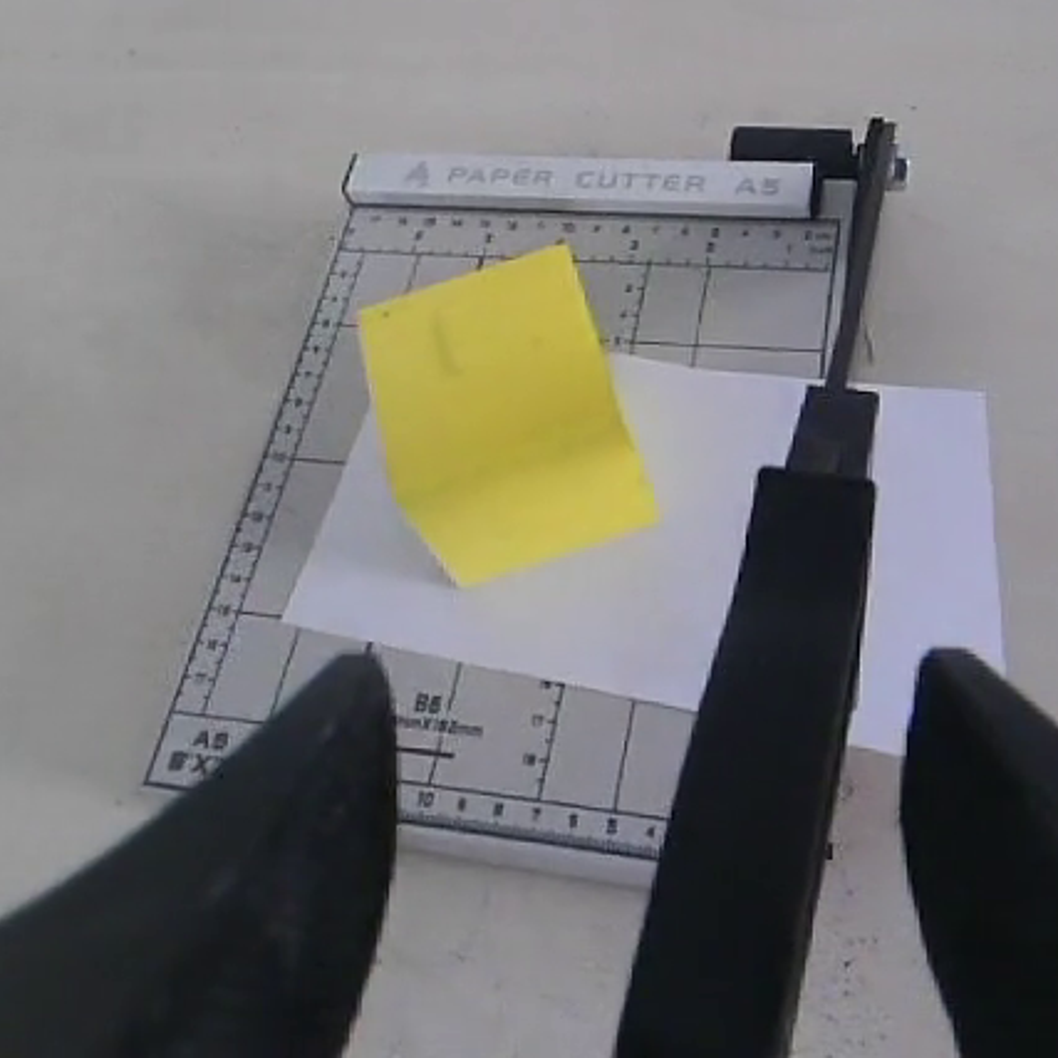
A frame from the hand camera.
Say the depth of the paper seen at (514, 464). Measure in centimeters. 30 centimeters
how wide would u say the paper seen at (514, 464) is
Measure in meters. 0.06 meters
